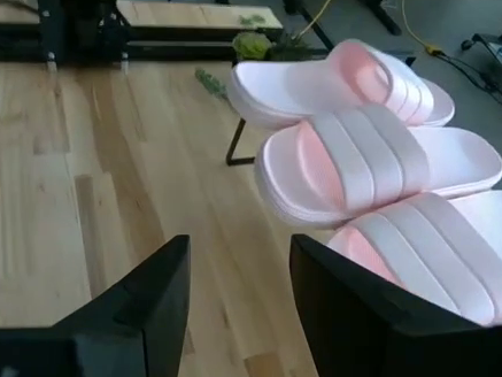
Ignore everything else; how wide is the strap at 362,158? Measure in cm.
Approximately 9.1 centimetres.
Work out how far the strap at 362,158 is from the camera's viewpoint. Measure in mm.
Somewhere near 281 millimetres.
